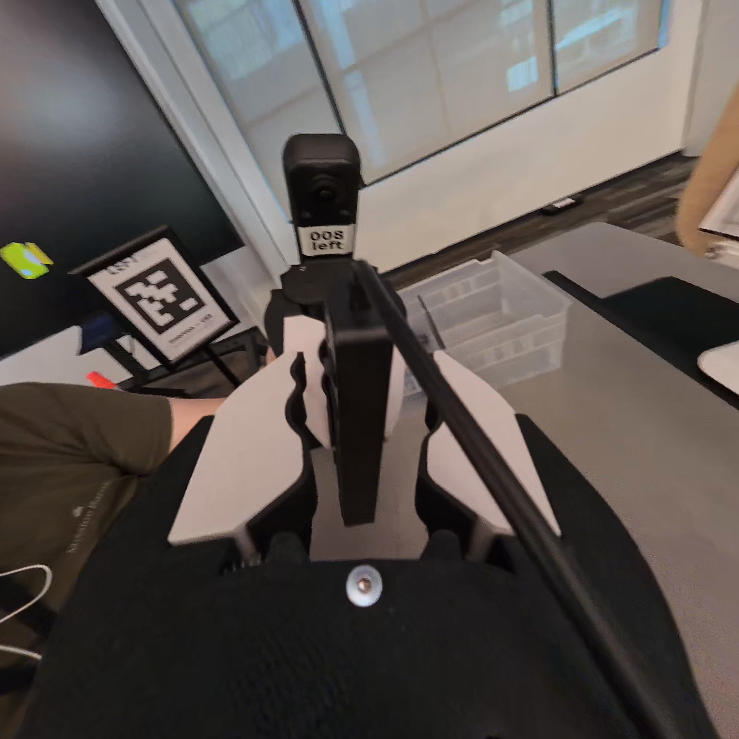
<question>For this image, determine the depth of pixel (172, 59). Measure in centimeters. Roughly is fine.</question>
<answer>204 centimeters.</answer>
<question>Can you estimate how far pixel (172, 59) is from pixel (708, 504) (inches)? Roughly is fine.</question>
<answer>126 inches.</answer>
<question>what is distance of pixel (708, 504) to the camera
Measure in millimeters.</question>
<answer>249 millimeters.</answer>
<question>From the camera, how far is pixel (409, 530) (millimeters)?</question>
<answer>326 millimeters.</answer>
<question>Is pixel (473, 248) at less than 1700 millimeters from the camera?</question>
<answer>No.</answer>
